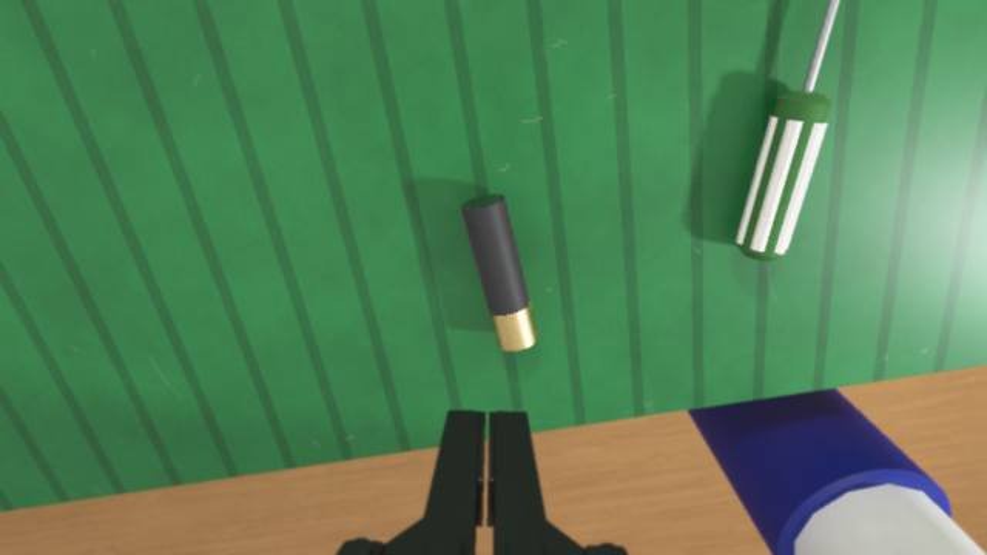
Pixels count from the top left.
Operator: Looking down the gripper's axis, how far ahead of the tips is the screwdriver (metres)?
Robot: 0.092
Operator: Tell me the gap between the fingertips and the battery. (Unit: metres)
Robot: 0.090
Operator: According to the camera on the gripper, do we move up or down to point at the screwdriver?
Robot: up
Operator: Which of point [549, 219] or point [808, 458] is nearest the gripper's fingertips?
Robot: point [549, 219]
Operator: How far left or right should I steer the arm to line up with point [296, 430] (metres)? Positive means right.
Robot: -0.095
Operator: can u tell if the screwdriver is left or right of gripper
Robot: right
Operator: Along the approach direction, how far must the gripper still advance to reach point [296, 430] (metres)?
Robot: 0.105
